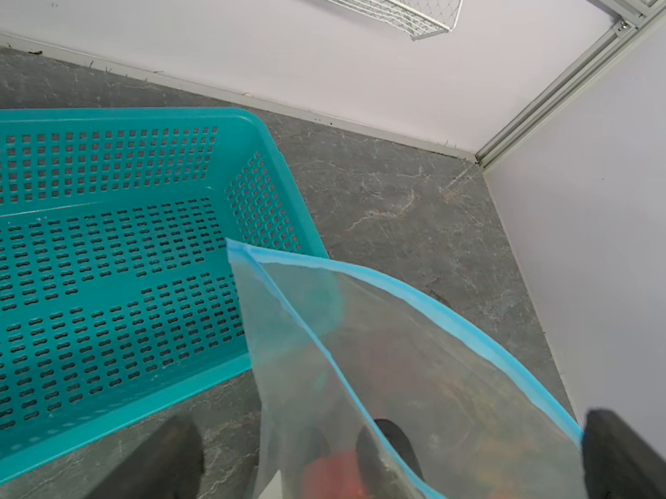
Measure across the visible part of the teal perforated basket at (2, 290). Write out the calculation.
Actual span ≈ 26.2 cm
Edges: (40, 110), (53, 458)
Apparent span = sqrt((53 - 40)^2 + (458 - 110)^2) = 348 px
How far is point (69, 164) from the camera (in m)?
0.427
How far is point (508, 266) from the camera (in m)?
0.834
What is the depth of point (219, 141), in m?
0.516
